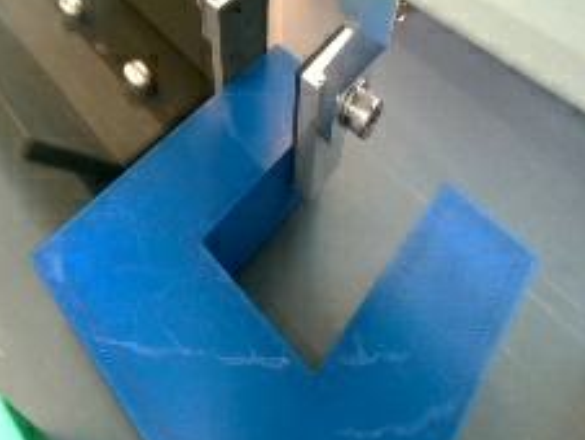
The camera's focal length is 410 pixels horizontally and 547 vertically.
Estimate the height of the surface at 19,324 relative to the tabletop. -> 0.0 centimeters
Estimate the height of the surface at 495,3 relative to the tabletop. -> 9.5 centimeters
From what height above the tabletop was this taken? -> 12.8 centimeters
